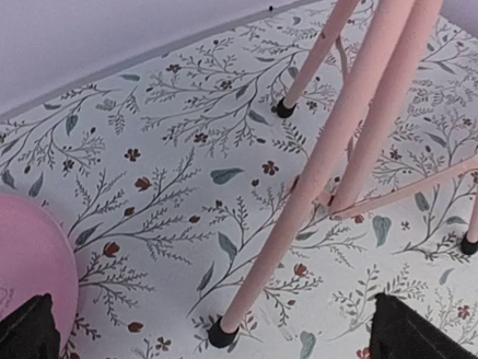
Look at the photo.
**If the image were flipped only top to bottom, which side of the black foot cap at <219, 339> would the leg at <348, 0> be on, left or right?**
right

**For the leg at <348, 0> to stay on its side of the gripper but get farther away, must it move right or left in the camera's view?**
right

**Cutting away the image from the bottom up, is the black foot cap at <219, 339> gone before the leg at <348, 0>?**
yes

